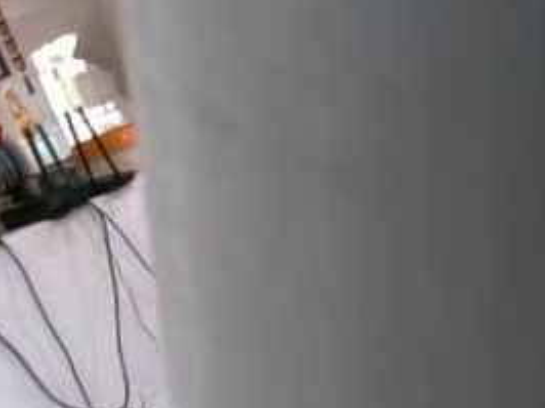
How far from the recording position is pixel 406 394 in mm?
48

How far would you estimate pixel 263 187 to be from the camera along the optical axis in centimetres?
4.9

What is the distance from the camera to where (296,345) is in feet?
0.167

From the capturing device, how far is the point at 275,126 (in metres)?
0.048

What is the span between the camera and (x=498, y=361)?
4.5 cm

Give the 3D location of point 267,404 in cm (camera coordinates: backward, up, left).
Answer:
(-5.4, -1.3, 0.0)

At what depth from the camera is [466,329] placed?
45 mm

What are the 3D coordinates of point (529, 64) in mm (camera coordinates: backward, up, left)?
(-42, 7, -13)

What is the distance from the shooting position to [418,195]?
0.045m

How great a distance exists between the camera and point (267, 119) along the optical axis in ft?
0.158

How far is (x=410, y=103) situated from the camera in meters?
0.044

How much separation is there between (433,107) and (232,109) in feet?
0.040

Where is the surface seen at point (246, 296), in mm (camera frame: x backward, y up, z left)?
(-52, -6, 2)
